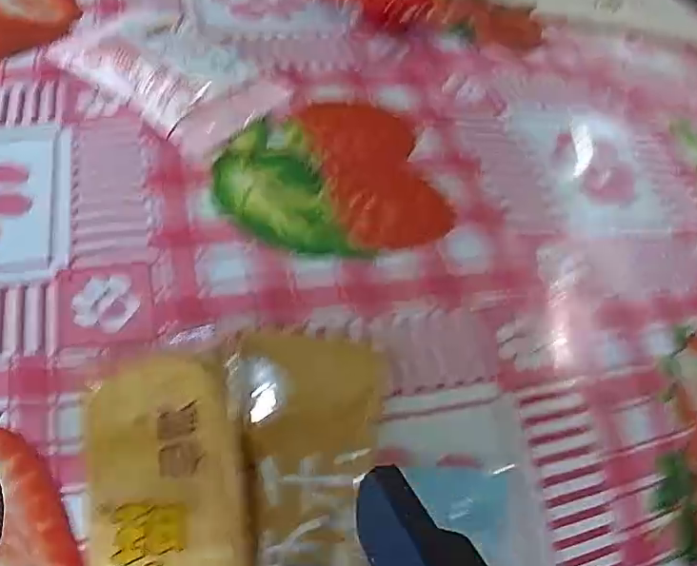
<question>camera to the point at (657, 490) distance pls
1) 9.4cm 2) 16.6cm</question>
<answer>2</answer>
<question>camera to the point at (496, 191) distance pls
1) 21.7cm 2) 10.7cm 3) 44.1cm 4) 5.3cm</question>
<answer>1</answer>
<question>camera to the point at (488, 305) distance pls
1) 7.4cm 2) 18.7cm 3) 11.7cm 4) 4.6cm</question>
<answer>2</answer>
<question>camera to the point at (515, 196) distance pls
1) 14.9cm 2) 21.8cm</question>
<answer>2</answer>
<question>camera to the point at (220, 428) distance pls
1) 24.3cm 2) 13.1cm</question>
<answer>2</answer>
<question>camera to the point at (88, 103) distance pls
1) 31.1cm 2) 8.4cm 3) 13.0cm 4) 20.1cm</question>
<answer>4</answer>
